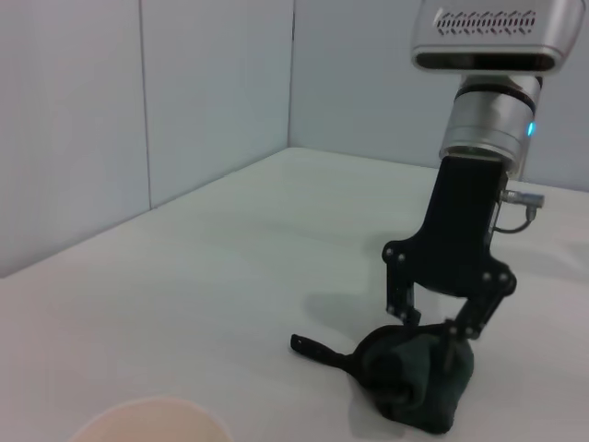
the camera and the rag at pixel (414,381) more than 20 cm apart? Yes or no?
Yes
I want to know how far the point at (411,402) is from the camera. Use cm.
Around 34.7 cm.
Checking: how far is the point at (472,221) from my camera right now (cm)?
It's roughly 35.8 cm from the lens.
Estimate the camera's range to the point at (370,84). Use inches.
I'd say 35.9 in.
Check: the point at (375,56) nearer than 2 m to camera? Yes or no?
Yes
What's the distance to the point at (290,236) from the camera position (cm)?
Close to 62.8 cm.
